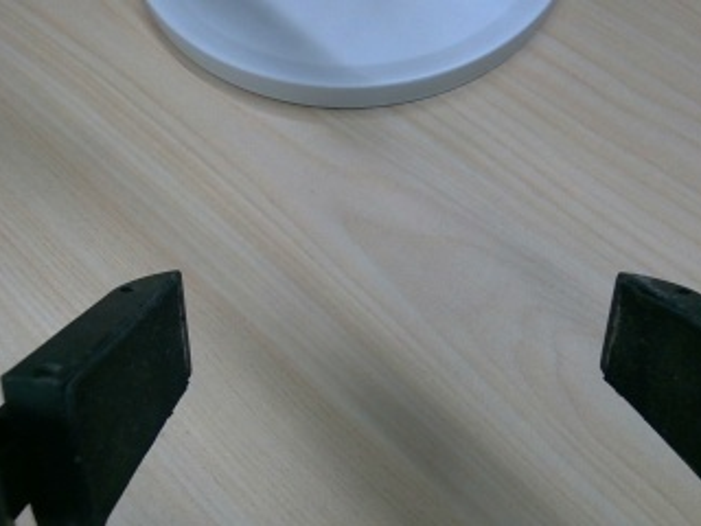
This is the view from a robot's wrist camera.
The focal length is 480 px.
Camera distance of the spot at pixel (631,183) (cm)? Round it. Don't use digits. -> Eighteen centimetres
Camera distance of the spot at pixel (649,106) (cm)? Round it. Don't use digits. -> Nineteen centimetres
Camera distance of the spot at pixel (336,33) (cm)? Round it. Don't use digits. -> Twenty centimetres
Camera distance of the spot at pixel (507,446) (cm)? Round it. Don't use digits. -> Fifteen centimetres
